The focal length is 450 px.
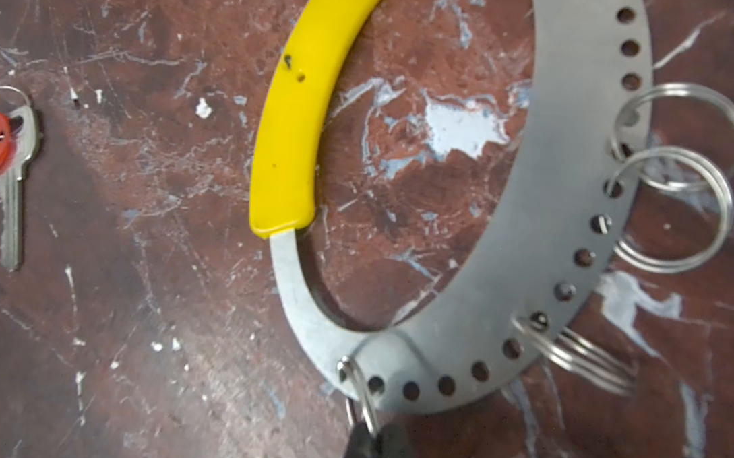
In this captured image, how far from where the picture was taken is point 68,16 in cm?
16.0

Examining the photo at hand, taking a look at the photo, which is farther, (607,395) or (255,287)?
(255,287)

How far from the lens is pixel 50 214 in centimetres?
14.9

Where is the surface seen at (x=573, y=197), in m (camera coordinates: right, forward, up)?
(0.048, 0.104, 0.007)

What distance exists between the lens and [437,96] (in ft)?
0.384

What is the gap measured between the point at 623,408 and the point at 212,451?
0.097 meters

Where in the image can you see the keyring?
[561, 224]

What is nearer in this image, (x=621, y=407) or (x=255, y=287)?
(x=621, y=407)

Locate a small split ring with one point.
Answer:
(362, 390)

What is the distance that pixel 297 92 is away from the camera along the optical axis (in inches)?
4.81

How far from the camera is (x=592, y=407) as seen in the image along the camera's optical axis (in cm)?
9.9

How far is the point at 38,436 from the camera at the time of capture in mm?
137

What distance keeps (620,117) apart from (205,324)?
116mm

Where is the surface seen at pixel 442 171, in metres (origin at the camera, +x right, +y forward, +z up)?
(0.019, 0.114, 0.014)

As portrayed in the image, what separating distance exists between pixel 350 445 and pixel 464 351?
0.034 m

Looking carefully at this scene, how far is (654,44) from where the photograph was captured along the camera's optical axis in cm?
10.4

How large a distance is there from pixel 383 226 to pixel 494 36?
5.5cm

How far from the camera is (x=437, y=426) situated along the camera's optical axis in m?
0.107
